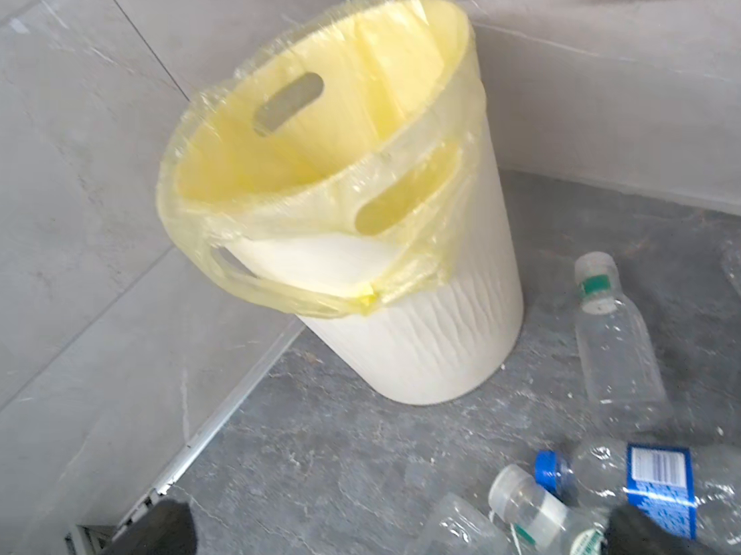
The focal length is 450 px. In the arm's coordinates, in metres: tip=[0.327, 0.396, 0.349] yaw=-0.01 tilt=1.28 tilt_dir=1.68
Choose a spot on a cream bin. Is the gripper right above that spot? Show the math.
Cream bin: pixel (429, 336)
Spot straight below the gripper: below the image
Gap right in the image ≈ -0.049 m
Gap up in the image ≈ 0.208 m
Image right, in the arm's axes = (cos(yaw), sin(yaw)) = (cos(-0.01), sin(-0.01)) = (1.000, -0.010)
Image up, in the arm's axes = (-sin(yaw), cos(yaw)) = (0.010, 1.000)
Move = gap right · image right + gap up · image up = -0.049 · (1.000, -0.010) + 0.208 · (0.010, 1.000) = (-0.047, 0.208) m
New position = tip + move = (0.327, 0.396) + (-0.047, 0.208) = (0.280, 0.604) m
Distance to move = √((-0.047)² + 0.208²) = 0.213 m
Lined up (within 0.02 m)? 0.213 ≥ 0.02, so no
